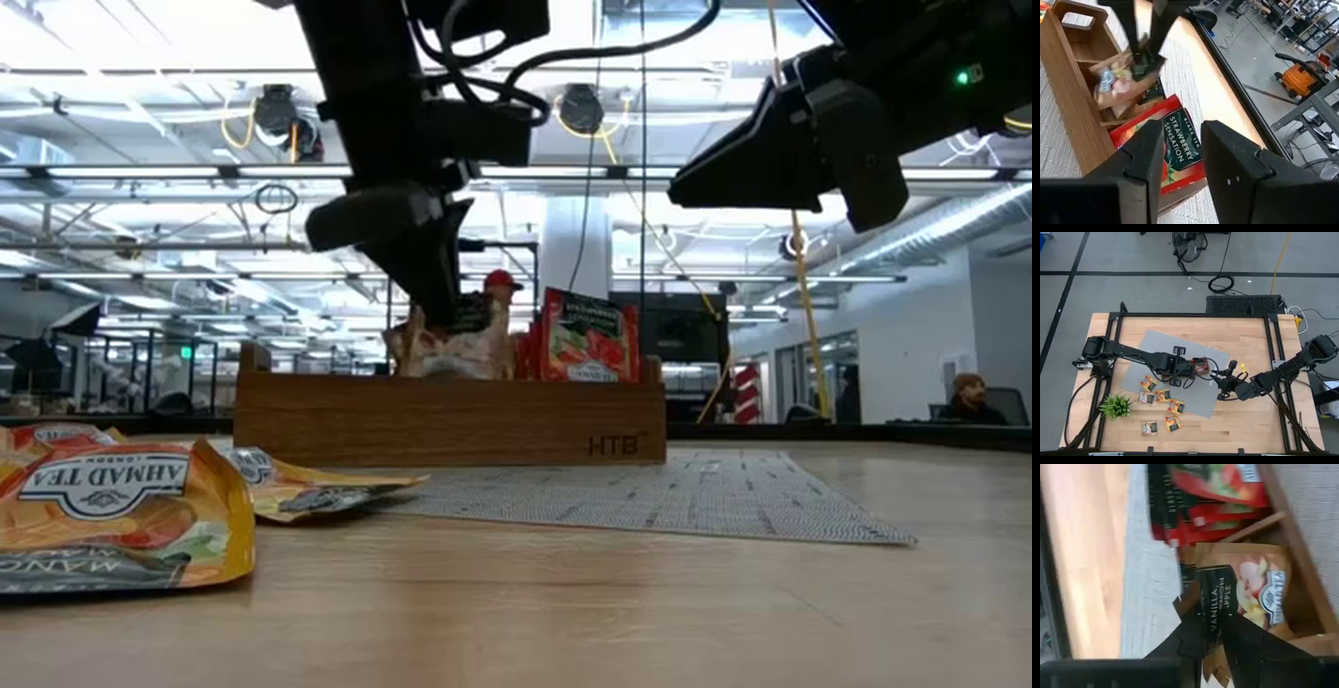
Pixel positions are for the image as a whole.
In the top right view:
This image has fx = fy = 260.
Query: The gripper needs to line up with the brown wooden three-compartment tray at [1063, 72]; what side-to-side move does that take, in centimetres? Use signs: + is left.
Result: 10.7
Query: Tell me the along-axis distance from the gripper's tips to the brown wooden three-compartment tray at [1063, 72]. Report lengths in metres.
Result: 0.154
